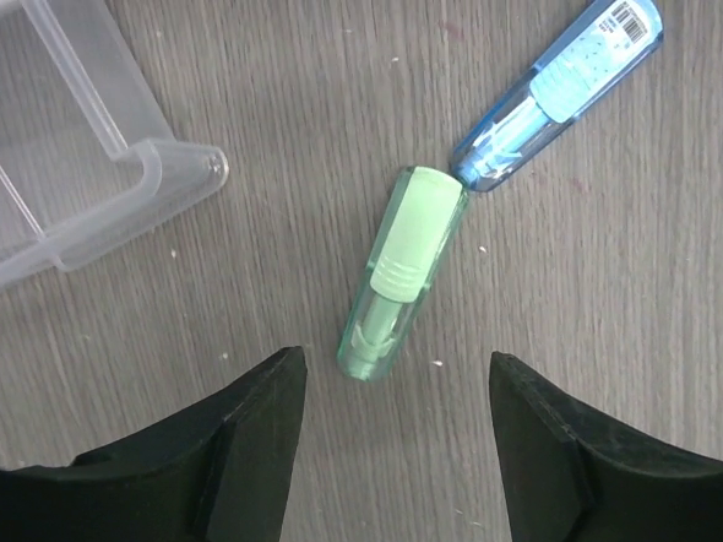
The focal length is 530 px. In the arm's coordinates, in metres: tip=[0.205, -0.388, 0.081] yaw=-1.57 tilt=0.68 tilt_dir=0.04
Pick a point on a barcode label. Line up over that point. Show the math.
Barcode label: at (630, 23)
Spot straight below the gripper: (398, 318)
Gap right in the image ≈ 0.078 m
Gap up in the image ≈ 0.102 m
Image right, in the arm's axes = (cos(yaw), sin(yaw)) = (cos(-1.57), sin(-1.57)) = (0.001, -1.000)
Image up, in the arm's axes = (-sin(yaw), cos(yaw)) = (1.000, 0.001)
Move = gap right * image right + gap up * image up = 0.078 * (0.001, -1.000) + 0.102 * (1.000, 0.001) = (0.102, -0.078) m
Goal = tip + move = (0.205, -0.388) + (0.102, -0.078) = (0.307, -0.466) m
Distance to move = sqrt(0.102^2 + (-0.078)^2) = 0.128 m
Lined up before the move (within 0.02 m)? 0.128 >= 0.02, so no
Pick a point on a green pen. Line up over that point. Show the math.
Green pen: at (428, 201)
Spot straight below the gripper: (398, 318)
Gap right in the image ≈ 0.011 m
Gap up in the image ≈ 0.043 m
Image right, in the arm's axes = (cos(yaw), sin(yaw)) = (cos(-1.57), sin(-1.57)) = (0.001, -1.000)
Image up, in the arm's axes = (-sin(yaw), cos(yaw)) = (1.000, 0.001)
Move = gap right * image right + gap up * image up = 0.011 * (0.001, -1.000) + 0.043 * (1.000, 0.001) = (0.043, -0.011) m
Goal = tip + move = (0.205, -0.388) + (0.043, -0.011) = (0.248, -0.399) m
Distance to move = sqrt(0.043^2 + (-0.011)^2) = 0.044 m
Lined up before the move (within 0.02 m)? 0.044 >= 0.02, so no
